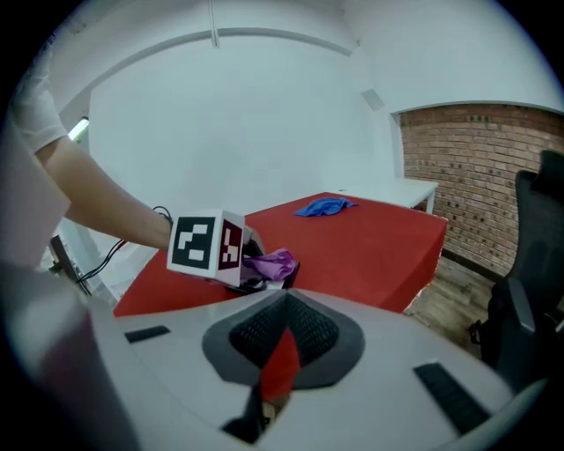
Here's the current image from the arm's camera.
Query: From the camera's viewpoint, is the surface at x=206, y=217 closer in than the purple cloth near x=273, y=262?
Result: yep
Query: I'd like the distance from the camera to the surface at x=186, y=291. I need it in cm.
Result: 29.8 cm
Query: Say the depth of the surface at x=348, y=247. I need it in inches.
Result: 13.6 in
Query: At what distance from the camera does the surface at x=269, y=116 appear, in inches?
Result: 28.6 in
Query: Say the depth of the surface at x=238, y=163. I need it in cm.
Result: 75.1 cm
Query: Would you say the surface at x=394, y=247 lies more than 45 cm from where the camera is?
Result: nope
